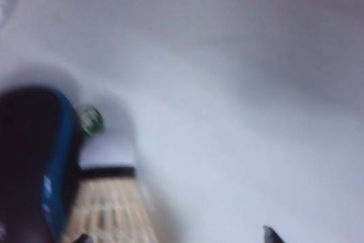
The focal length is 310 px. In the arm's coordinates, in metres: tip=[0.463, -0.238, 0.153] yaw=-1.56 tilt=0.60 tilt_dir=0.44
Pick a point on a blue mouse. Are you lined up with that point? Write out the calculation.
Blue mouse: at (24, 177)
Spot straight below the gripper: (224, 194)
Gap right in the picture ~ -0.084 m
Gap up in the picture ~ 0.010 m
Picture right, in the arm's axes = (cos(yaw), sin(yaw)) = (cos(-1.56), sin(-1.56)) = (0.011, -1.000)
Picture up, in the arm's axes = (-sin(yaw), cos(yaw)) = (1.000, 0.011)
Move = gap right * picture right + gap up * picture up = -0.084 * (0.011, -1.000) + 0.010 * (1.000, 0.011) = (0.009, 0.084) m
Target = tip + move = (0.463, -0.238) + (0.009, 0.084) = (0.472, -0.154) m
Distance to move = sqrt(0.009**2 + 0.084**2) = 0.084 m
Lined up (within 0.02 m)? 0.084 >= 0.02, so no
